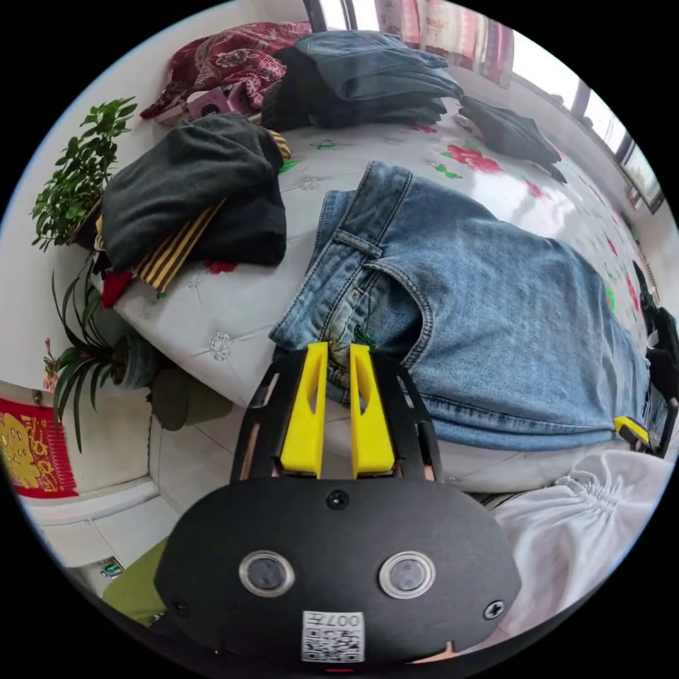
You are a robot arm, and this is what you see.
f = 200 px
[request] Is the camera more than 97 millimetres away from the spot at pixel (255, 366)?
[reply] Yes.
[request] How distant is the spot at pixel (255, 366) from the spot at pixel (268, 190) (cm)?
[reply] Approx. 26 centimetres.
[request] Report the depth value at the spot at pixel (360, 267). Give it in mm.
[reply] Approx. 174 millimetres.
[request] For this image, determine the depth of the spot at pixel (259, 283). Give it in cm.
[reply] Approx. 23 centimetres.
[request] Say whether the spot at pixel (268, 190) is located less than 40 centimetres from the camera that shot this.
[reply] Yes.
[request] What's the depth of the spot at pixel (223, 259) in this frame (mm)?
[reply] Approx. 234 millimetres.
